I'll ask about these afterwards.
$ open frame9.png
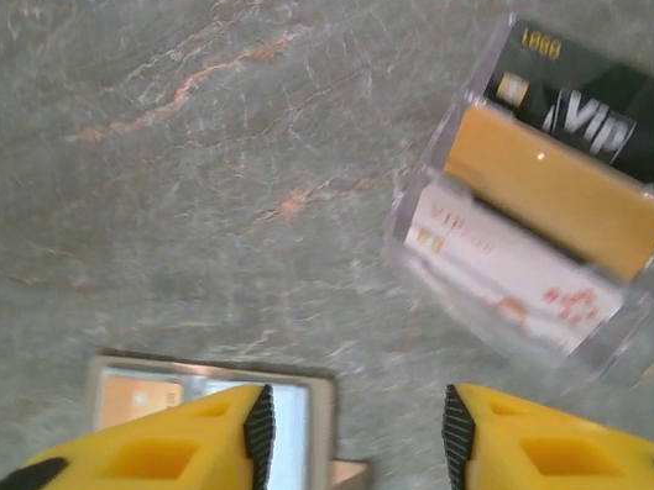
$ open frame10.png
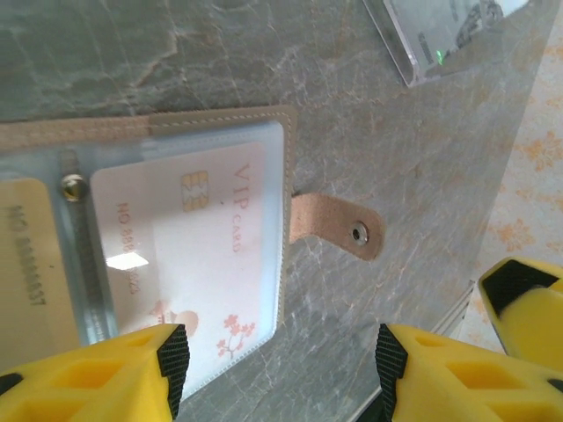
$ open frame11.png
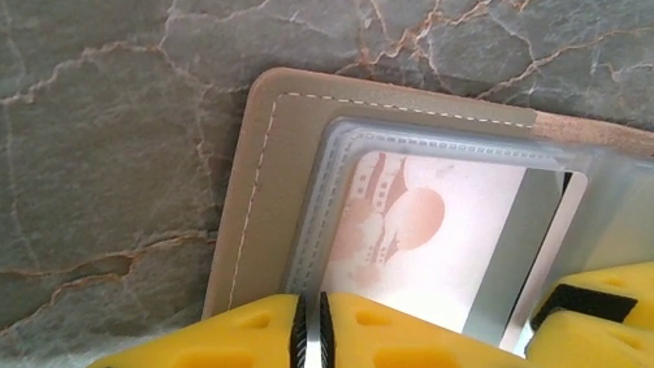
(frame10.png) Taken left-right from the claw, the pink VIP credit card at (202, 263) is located 2.6cm to the left.
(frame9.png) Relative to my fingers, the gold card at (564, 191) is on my right.
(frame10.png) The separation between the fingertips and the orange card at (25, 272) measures 6.3cm.
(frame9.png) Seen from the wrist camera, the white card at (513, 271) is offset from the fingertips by 6.3cm to the right.
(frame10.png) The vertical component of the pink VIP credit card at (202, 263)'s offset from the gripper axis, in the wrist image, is 0.8cm up.
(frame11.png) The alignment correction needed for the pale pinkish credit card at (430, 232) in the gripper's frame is 2.2cm to the right and 1.2cm up.
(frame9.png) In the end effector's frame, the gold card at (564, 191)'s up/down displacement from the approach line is 0.4cm up.
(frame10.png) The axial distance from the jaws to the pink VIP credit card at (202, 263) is 2.4cm.
